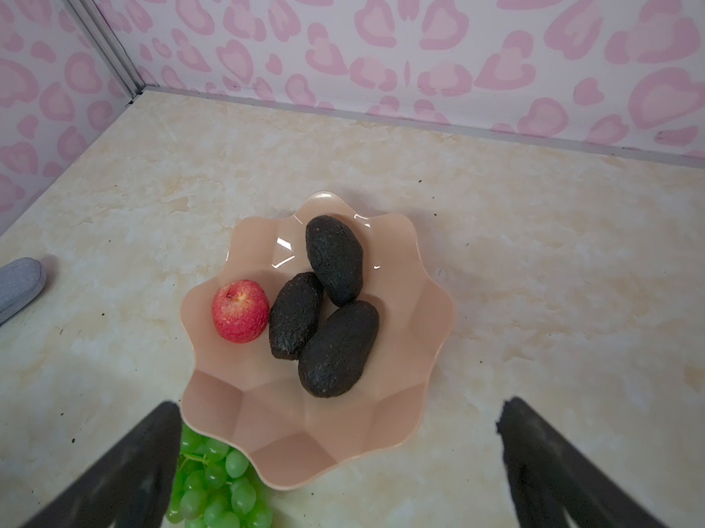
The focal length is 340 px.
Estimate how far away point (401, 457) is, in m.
0.294
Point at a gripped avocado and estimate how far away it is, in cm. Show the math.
Position in the image: (294, 313)
Edges: (270, 310), (317, 319)
Size in the image = sqrt((317 - 270)**2 + (319 - 310)**2) = 48 px
Physical size ~ 4.6 cm
Depth = focal length * physical size / size in the image = 340 * 4.6 / 48 = 32.6 cm
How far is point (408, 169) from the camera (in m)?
0.471
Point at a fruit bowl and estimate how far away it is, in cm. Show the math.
Position in the image: (246, 404)
Edges: (185, 389), (436, 283)
Size in the image = sqrt((436 - 185)**2 + (389 - 283)**2) = 272 px
Physical size ~ 23.9 cm
Depth = focal length * physical size / size in the image = 340 * 23.9 / 272 = 29.9 cm
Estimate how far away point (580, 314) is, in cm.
33.4
